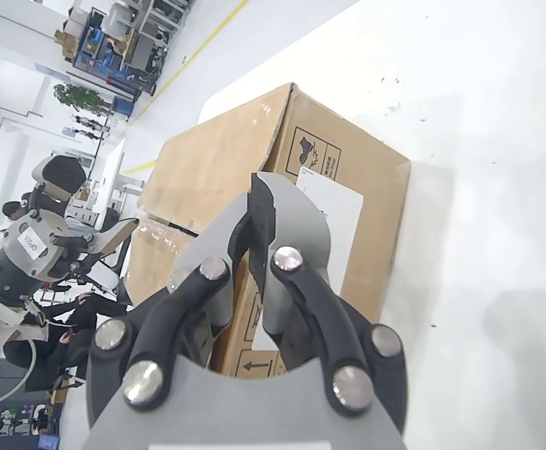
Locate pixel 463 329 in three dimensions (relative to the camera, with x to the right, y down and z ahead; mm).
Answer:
(143, 79, 218)

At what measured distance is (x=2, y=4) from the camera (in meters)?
3.52

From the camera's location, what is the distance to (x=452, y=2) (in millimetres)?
267

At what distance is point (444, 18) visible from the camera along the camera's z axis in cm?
27.2

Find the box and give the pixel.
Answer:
(206, 166)

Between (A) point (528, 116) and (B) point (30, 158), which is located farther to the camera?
(B) point (30, 158)

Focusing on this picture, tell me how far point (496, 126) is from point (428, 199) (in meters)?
0.08

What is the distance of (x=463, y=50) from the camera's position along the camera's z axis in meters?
0.25

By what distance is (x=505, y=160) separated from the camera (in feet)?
0.71

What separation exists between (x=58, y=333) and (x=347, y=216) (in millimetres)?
2594

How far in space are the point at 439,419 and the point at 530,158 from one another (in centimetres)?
20.8

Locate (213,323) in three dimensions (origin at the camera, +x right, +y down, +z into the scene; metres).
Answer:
(-0.018, 0.029, 0.083)

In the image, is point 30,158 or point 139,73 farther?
point 30,158

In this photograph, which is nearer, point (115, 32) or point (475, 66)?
point (475, 66)

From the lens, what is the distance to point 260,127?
6.52 inches

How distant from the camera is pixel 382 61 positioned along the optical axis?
1.069ft

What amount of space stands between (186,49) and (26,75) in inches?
163.23

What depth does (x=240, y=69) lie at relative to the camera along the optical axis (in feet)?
6.97
